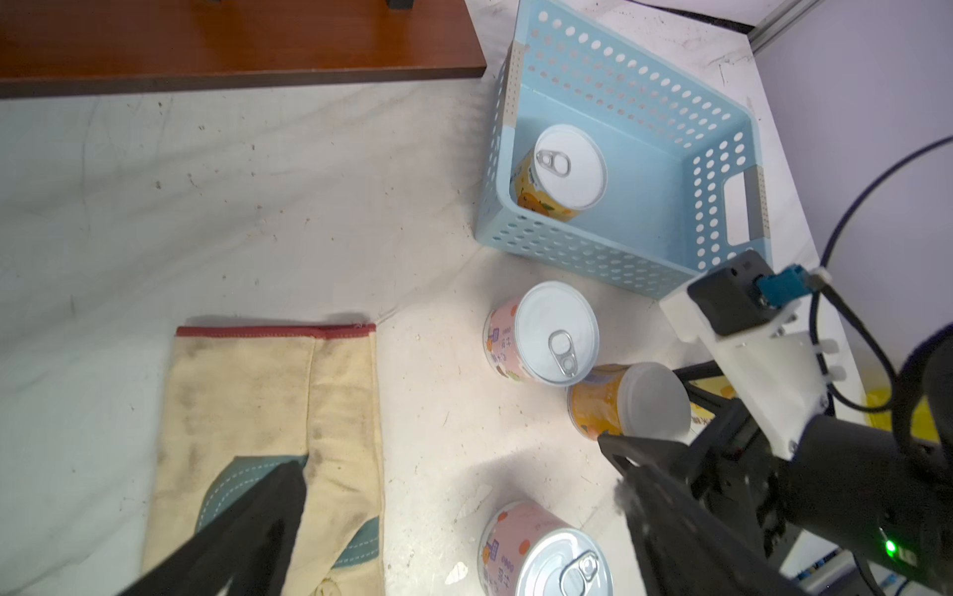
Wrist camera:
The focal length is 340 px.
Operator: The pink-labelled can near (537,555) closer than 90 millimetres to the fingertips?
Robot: nope
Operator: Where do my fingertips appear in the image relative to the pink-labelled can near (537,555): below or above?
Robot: above
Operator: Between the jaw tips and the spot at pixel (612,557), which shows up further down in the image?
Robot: the spot at pixel (612,557)
